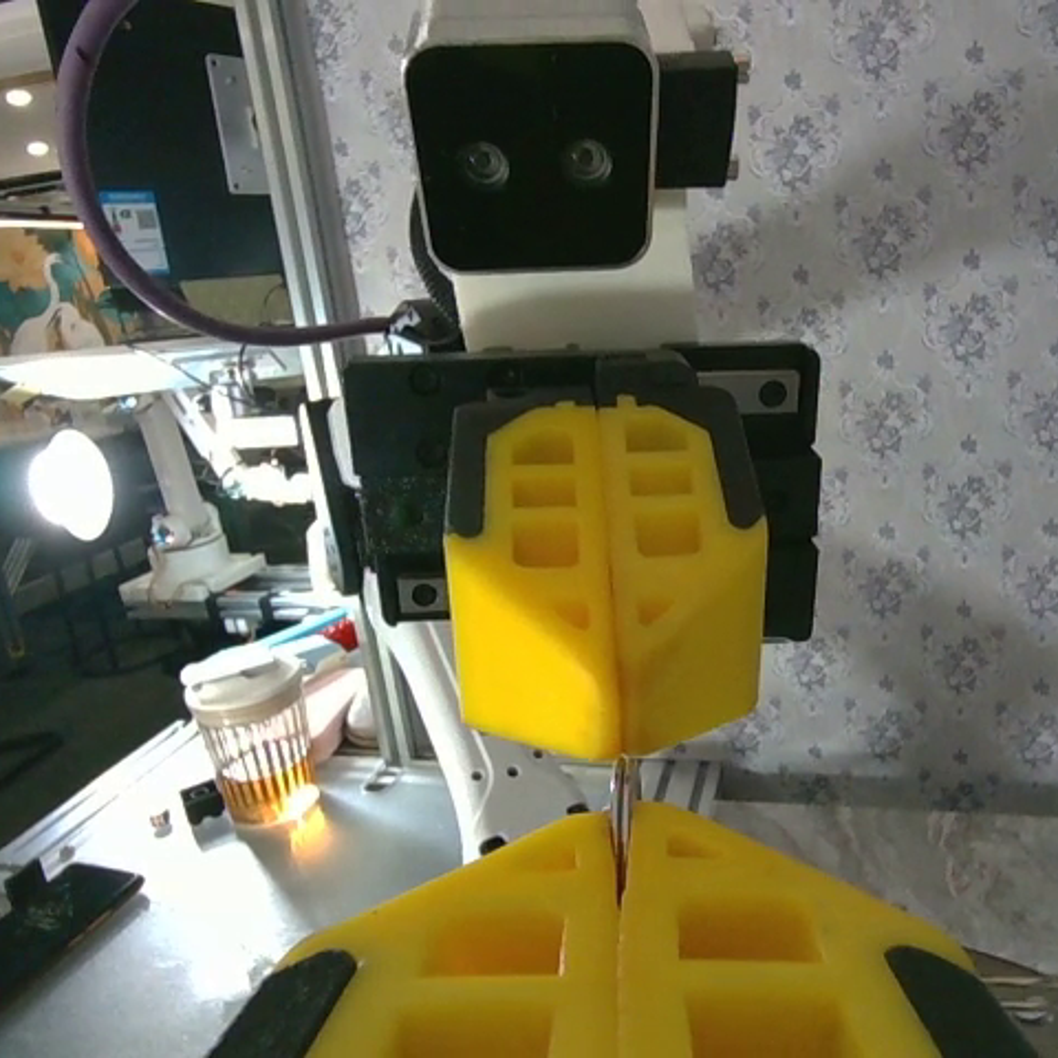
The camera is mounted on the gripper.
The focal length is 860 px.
If the photo were cut vertically halfway between the white lid and the bright round lamp, would the bright round lamp be on the left or right piece? Answer: left
With x increasing rightward in the image, would sorting the list [the bright round lamp, the white lid] by descending x leave it unchanged? Answer: no
A robot must reject the incorrect claim about distance to the camera. Which does it reject: the white lid is nearer or the bright round lamp is nearer? Answer: the bright round lamp is nearer
If a depth image from this camera shows near things brighter, would the bright round lamp appear darker than the white lid? Answer: yes
